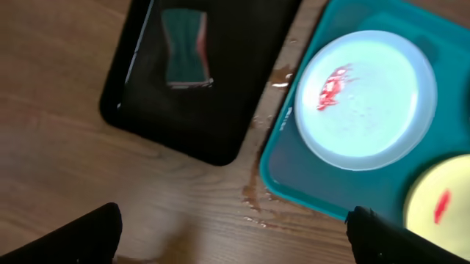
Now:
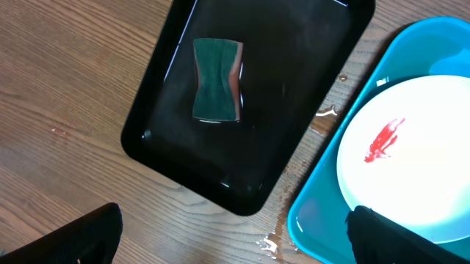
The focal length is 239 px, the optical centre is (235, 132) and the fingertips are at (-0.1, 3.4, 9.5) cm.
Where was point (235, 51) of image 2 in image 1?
[200, 20]
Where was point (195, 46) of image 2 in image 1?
[163, 17]
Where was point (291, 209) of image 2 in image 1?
[261, 159]
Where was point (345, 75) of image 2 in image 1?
[294, 38]
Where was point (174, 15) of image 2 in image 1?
out of view
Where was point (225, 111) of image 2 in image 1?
[196, 74]
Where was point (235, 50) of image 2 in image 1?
[200, 18]
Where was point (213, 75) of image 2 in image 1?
[182, 44]
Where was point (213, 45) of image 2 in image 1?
[180, 15]
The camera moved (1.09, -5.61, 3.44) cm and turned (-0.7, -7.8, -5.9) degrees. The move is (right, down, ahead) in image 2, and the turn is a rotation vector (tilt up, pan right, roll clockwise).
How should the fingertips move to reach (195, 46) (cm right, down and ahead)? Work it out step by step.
In image 1: (163, 17)
Lens distortion: small
Without the rotation = (163, 17) rotated by (0.7, 7.8, 5.9) degrees = (209, 12)
Shift in y = 12 - 46 = -34 px
Pixels from centre = 12 - 132 = -120 px
Depth = (focal length × move down - pixels from centre × move ahead) / shift = (239 × (-5.61) - (-120) × 3.44) / (-34) = (-1340.79 - (-412.8)) / (-34) = -927.99 / (-34) = 27.3 cm
Right of the camera = (x - centre x) × depth / focal length = (195 - 235) × 27.3 / 239 = -4.6 cm
Down from the camera = (y - centre y) × depth / focal length = (46 - 132) × 27.3 / 239 = -9.8 cm
Offset = (right, down, depth) - fingertips = (-4.6, -9.8, 27.3) - (-0.1, 3.4, 9.5) = (-4.5, -13.2, 17.8) cm
Between the fingers? no
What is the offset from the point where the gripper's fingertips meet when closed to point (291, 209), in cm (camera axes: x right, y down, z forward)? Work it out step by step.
In image 1: (261, 159)
Lens distortion: small
Without the rotation = (261, 159) rotated by (0.7, 7.8, 5.9) degrees = (292, 161)
Shift in y = 161 - 209 = -48 px
Pixels from centre = 161 - 132 = 29 px
Depth = (focal length × move down - pixels from centre × move ahead) / shift = (239 × (-5.61) - 29 × 3.44) / (-48) = (-1340.79 - 99.76) / (-48) = -1440.55 / (-48) = 30.0 cm
Right of the camera = (x - centre x) × depth / focal length = (291 - 235) × 30.0 / 239 = 7.0 cm
Down from the camera = (y - centre y) × depth / focal length = (209 - 132) × 30.0 / 239 = 9.7 cm
Offset = (right, down, depth) - fingertips = (7.0, 9.7, 30.0) - (-0.1, 3.4, 9.5) = (7.1, 6.3, 20.5) cm
Between the fingers? no
